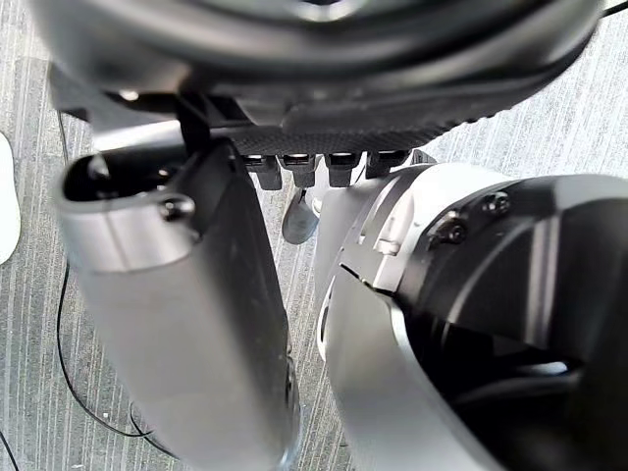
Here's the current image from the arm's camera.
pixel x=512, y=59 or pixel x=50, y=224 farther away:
pixel x=50, y=224
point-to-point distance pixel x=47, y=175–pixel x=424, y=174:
78.3 centimeters
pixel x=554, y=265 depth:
7.1 centimeters
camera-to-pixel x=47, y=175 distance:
60.3 centimeters
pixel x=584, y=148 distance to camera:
61.6 centimeters
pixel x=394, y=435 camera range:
6.4 centimeters
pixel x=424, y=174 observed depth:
10.6 centimeters
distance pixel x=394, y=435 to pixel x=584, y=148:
80.6 centimeters
